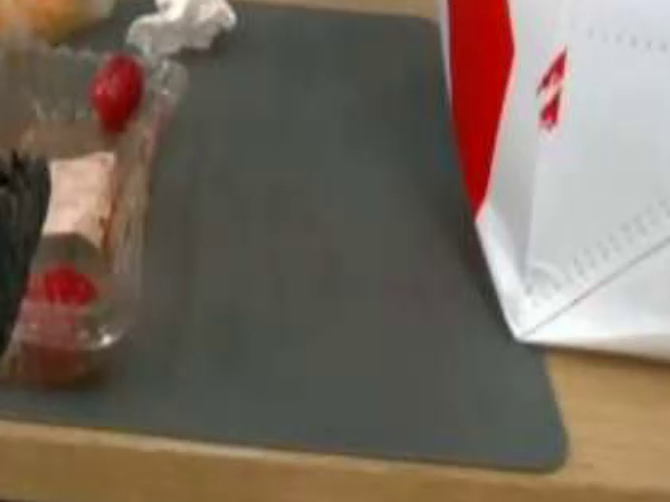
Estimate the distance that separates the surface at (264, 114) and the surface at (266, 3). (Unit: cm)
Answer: ~17 cm
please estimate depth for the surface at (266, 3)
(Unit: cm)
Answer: ~60 cm
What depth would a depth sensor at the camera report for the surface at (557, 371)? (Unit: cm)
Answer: ~31 cm
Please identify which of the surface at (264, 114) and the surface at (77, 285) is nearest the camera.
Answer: the surface at (77, 285)
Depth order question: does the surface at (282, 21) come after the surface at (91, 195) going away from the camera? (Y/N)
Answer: Y
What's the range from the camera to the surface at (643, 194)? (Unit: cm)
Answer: ~29 cm
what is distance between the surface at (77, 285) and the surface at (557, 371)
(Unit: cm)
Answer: ~19 cm
